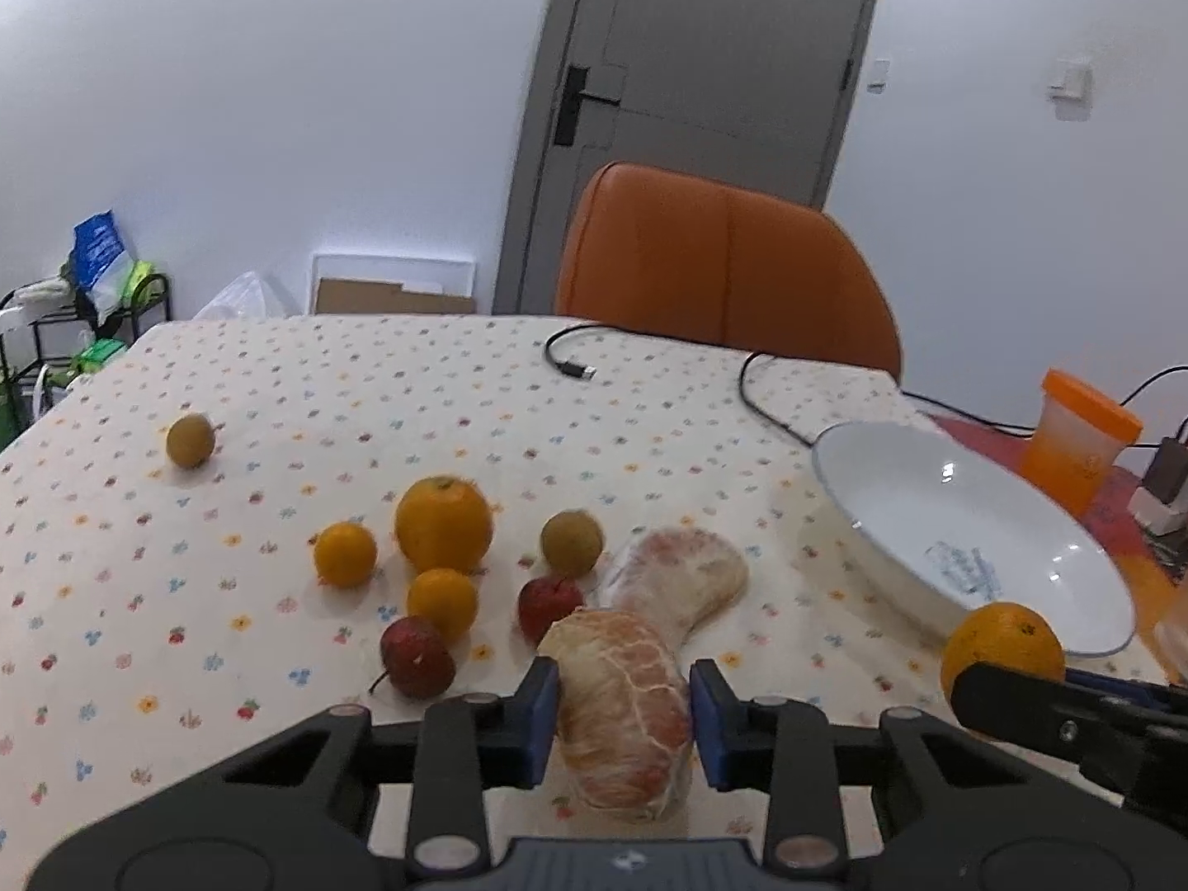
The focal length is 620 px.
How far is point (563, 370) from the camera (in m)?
0.422
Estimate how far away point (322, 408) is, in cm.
31.8
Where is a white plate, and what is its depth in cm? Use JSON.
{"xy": [953, 533], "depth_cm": 33.6}
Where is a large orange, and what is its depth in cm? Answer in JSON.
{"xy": [444, 518], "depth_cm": 21.5}
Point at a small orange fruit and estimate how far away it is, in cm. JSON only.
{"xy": [444, 596], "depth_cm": 19.4}
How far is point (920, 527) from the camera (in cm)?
33.3
